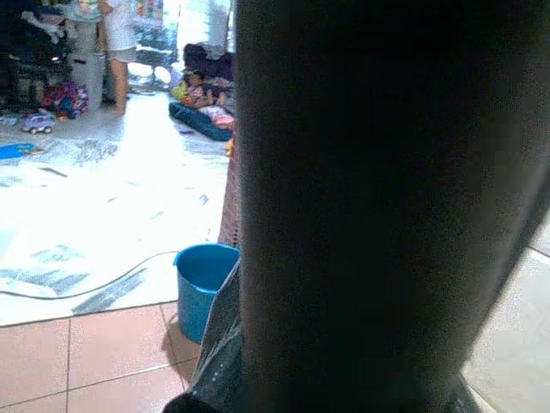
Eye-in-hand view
Tell which is farther away: point column 29, row 272 or point column 302, row 185.
Answer: Point column 29, row 272
Of the two, point column 180, row 347 and point column 61, row 267, which one is farther back?
Answer: Point column 61, row 267
i need the depth for point column 531, row 354
Use millimeters. Roughly is fine. Say it as you would aloud.
Answer: Four hundred forty-four millimetres
Depth to point column 94, row 268, please. Use millimeters. Roughly is fine. Say it as you would aloud.
Answer: One thousand two hundred ninety-three millimetres
Is point column 467, row 188 less than 130 millimetres from the camera?
Answer: Yep
What is the true 3D distance from point column 302, row 185 to point column 531, row 354? Use millimeters. Roughly is fine. Say it as you would aloud.
Answer: Five hundred thirty-four millimetres
How far is point column 94, row 268 away from point column 61, row 267? Use millimeters. Roughly is fine. Say it as you would aloud.
Answer: One hundred seven millimetres
